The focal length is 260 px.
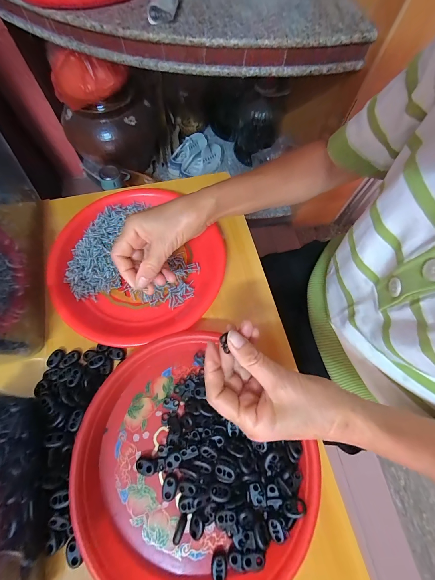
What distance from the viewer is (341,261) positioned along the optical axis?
320 mm

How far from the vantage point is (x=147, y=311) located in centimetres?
34.2

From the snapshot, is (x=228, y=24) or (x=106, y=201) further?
(x=228, y=24)

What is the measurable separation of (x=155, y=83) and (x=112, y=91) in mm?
155

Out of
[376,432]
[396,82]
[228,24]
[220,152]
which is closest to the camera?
[376,432]

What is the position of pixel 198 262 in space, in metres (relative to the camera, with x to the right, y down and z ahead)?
(-0.029, -0.043, 0.369)

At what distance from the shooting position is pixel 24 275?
30.7 centimetres

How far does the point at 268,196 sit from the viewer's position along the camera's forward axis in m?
0.32

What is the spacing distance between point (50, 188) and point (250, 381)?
1265 millimetres

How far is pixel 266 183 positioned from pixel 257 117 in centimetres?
68.2

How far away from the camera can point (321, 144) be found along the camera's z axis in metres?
0.34

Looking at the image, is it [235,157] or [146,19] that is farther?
[235,157]

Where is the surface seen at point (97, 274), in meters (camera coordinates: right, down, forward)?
(-0.164, -0.024, 0.343)

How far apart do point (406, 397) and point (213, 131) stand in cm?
110.9

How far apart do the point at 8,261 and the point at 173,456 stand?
0.29 m

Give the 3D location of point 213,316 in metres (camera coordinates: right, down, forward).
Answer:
(-0.007, 0.032, 0.345)

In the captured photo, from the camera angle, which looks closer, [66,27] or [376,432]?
[376,432]

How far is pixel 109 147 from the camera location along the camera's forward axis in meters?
0.78

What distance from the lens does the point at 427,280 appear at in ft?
0.70

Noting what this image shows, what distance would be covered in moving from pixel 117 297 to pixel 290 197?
27.1 centimetres

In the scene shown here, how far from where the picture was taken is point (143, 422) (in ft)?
0.98

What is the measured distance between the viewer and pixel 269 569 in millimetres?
259

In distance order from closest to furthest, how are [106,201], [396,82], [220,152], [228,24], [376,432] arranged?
[376,432] < [396,82] < [106,201] < [228,24] < [220,152]
